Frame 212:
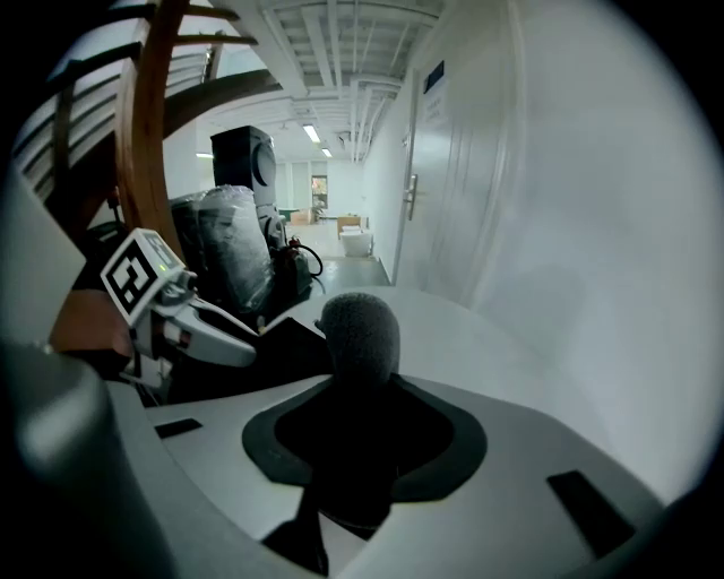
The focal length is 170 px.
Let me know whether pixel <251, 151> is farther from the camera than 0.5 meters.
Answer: yes
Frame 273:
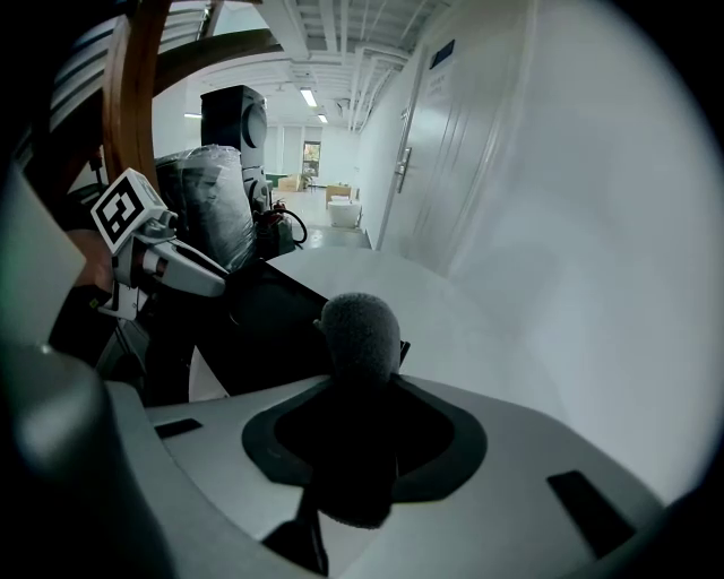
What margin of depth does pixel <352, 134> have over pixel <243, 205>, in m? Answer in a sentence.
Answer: Pixel <352, 134> sits 3.20 meters further back.
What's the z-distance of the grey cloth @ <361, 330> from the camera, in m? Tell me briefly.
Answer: Roughly 0.09 meters.
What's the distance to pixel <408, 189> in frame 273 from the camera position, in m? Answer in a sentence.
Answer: I'd say 1.05 meters.
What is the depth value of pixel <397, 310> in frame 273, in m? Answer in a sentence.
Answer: Pixel <397, 310> in frame 273 sits about 0.31 meters away.
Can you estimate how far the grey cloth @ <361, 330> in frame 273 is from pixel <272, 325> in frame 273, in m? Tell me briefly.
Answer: roughly 0.13 meters
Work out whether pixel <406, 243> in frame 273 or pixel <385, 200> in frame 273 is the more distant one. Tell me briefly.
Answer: pixel <385, 200> in frame 273
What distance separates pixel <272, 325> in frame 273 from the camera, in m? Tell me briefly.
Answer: Maybe 0.17 meters.
